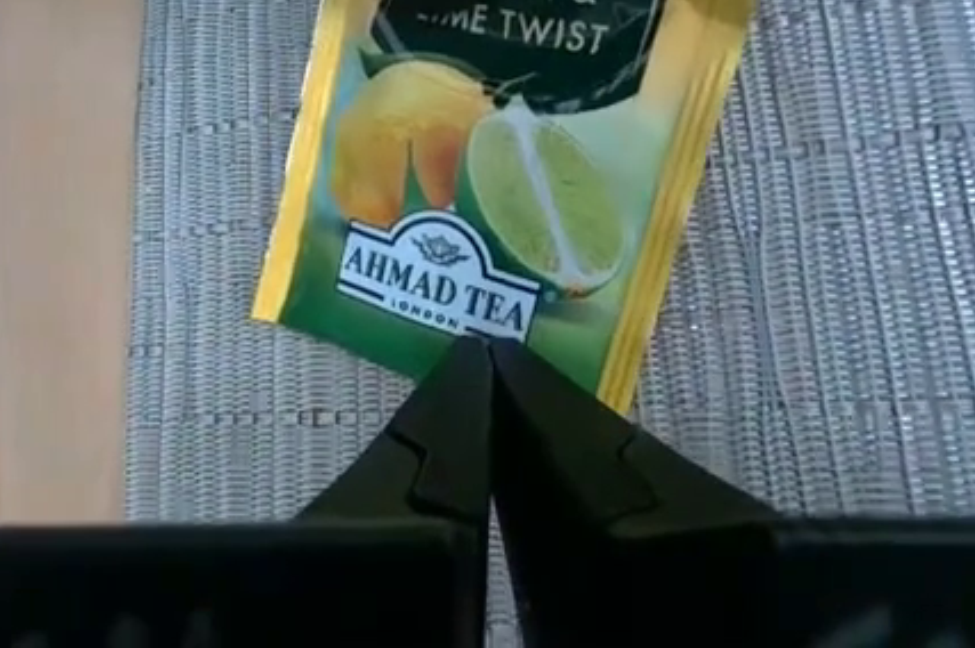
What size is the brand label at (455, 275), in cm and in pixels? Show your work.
True size ≈ 3.1 cm
Endpoints: (347, 239), (536, 302)
Size in pixels = √((536 - 347)² + (302 - 239)²) = 199 px
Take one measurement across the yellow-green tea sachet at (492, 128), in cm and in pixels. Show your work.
True size ≈ 6.3 cm
Endpoints: (304, 89), (699, 171)
Size in pixels = √((699 - 304)² + (171 - 89)²) = 403 px
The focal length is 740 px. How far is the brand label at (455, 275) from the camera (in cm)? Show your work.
Distance = focal length · true size / size in pixels = 740 · 3.1 / 199 = 11.5 cm
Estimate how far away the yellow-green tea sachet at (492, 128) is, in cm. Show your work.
Distance = focal length · true size / size in pixels = 740 · 6.3 / 403 = 11.6 cm
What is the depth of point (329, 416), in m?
0.122
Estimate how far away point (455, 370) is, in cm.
9.1
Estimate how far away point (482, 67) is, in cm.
10.9
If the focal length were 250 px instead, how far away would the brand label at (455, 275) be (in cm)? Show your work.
Distance = focal length · true size / size in pixels = 250 · 3.1 / 199 = 3.9 cm
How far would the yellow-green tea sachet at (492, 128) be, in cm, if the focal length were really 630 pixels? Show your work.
Distance = focal length · true size / size in pixels = 630 · 6.3 / 403 = 9.8 cm
